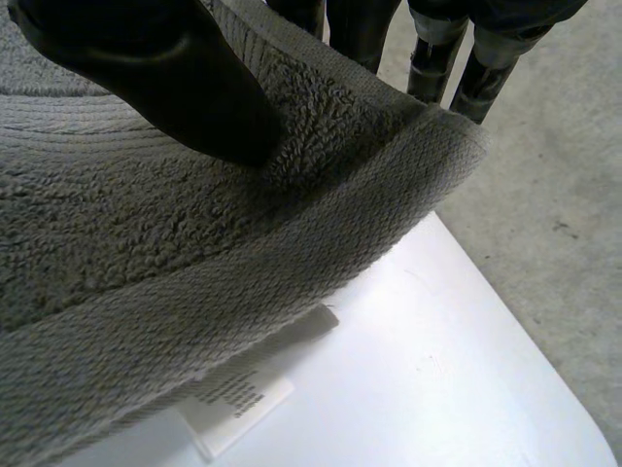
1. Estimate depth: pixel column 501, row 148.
0.466 metres.
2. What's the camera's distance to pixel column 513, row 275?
0.477 metres.
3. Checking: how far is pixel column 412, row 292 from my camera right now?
0.338 metres.
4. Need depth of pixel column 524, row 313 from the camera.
0.475 metres.
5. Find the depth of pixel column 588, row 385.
0.447 metres.
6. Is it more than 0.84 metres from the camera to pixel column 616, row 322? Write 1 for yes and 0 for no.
0
